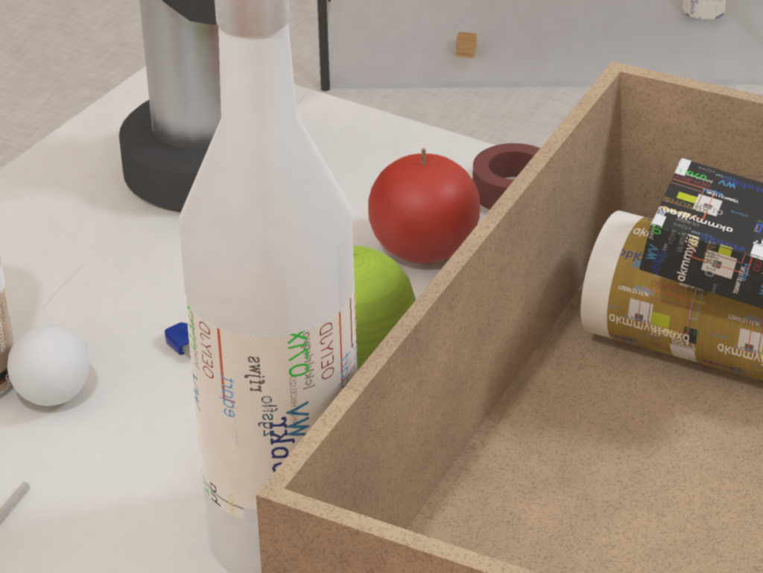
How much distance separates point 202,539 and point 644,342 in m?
0.262

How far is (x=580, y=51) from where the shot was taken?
2839 mm

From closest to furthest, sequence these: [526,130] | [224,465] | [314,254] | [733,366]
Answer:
[314,254], [224,465], [733,366], [526,130]

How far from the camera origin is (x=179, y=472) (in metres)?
1.015

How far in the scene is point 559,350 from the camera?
1087 millimetres

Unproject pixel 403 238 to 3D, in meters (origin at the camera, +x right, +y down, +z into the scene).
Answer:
(0.013, -0.027, 1.130)

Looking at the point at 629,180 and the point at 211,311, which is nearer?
the point at 211,311

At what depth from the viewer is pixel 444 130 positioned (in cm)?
128.1

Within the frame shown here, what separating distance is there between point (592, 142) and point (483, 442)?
0.596 feet

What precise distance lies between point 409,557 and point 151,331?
354mm

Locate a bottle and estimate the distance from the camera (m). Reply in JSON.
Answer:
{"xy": [261, 279], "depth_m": 0.841}

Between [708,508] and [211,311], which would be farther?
[708,508]

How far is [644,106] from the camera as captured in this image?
1104 mm

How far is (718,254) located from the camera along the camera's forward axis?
0.985m

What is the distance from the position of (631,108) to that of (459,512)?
0.266 meters

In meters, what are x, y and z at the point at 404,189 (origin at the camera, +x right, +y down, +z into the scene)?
(0.013, -0.055, 1.126)

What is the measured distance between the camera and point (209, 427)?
907 mm

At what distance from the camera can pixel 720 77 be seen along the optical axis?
277.2cm
